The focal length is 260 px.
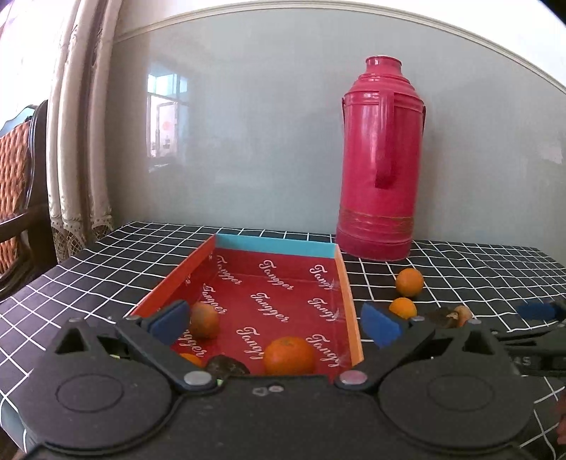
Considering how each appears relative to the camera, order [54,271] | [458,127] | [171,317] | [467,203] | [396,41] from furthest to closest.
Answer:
1. [467,203]
2. [458,127]
3. [396,41]
4. [54,271]
5. [171,317]

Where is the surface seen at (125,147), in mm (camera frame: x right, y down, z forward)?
(-397, -242, 577)

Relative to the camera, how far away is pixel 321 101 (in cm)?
49.5

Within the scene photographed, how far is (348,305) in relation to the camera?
20.9cm

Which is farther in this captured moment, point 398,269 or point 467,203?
point 467,203

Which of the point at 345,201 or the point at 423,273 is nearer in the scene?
the point at 423,273

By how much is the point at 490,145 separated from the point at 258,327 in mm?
654

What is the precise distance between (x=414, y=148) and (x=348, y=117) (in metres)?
0.125

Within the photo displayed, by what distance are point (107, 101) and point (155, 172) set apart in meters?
0.277

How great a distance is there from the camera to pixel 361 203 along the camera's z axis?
0.421 metres

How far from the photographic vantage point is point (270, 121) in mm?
522

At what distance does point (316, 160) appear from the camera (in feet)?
1.752

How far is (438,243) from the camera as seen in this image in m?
0.511

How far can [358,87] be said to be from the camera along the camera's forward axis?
36.8 centimetres

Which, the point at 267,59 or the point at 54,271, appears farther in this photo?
the point at 267,59

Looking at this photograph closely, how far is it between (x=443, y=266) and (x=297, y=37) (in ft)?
1.822

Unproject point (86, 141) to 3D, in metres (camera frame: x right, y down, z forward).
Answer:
(-0.463, -0.239, 0.485)

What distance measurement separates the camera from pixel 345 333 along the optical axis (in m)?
0.197

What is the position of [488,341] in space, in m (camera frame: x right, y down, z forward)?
(0.075, 0.036, 0.065)

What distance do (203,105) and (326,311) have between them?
1.656ft

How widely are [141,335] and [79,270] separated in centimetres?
37.9

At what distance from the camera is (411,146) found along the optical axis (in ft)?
1.213

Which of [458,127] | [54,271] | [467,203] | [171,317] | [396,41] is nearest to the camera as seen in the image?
[171,317]
